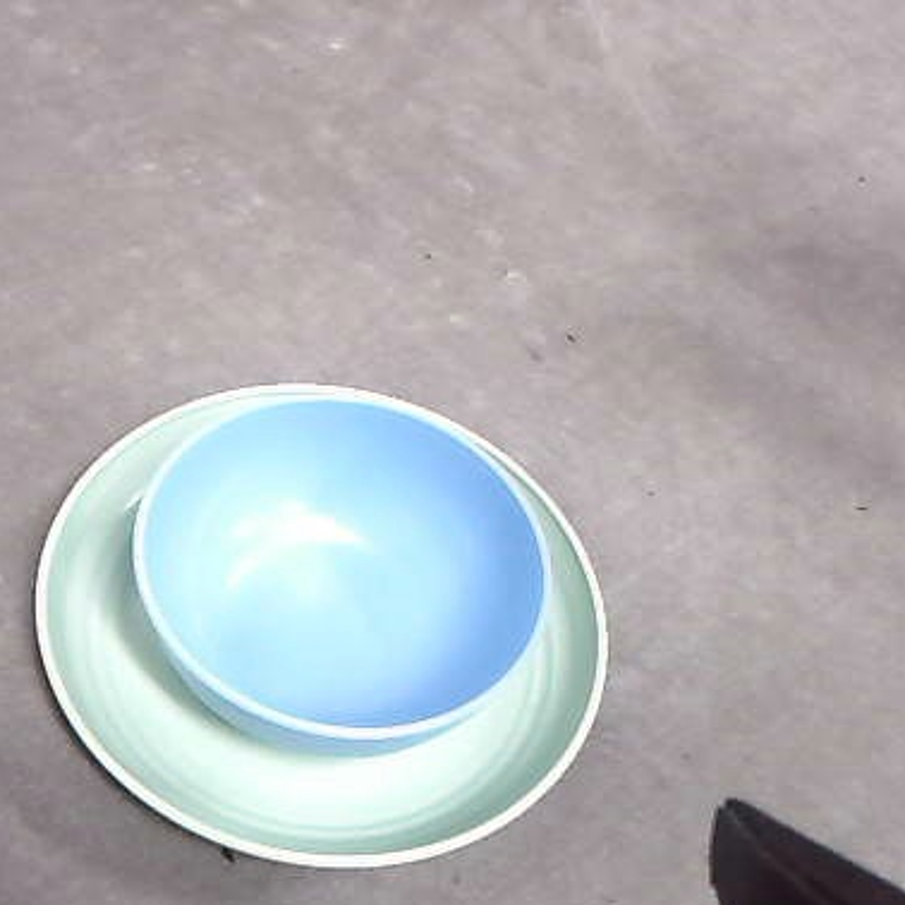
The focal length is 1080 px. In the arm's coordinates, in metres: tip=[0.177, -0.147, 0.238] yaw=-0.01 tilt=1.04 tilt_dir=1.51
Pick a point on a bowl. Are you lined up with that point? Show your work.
Bowl: pixel (338, 568)
Where the gripper would land, going straight down: below the image
Error right in the image ~ 0.025 m
Error up in the image ~ 0.209 m
Image right, in the arm's axes = (cos(yaw), sin(yaw)) = (cos(-0.01), sin(-0.01)) = (1.000, -0.010)
Image up, in the arm's axes = (-sin(yaw), cos(yaw)) = (0.010, 1.000)
Move = error right * image right + error up * image up = 0.025 * (1.000, -0.010) + 0.209 * (0.010, 1.000) = (0.027, 0.209) m
Target = tip + move = (0.177, -0.147) + (0.027, 0.209) = (0.204, 0.062) m
Distance to move = sqrt(0.027**2 + 0.209**2) = 0.211 m
Lined up (within 0.02 m)? 0.211 >= 0.02, so no
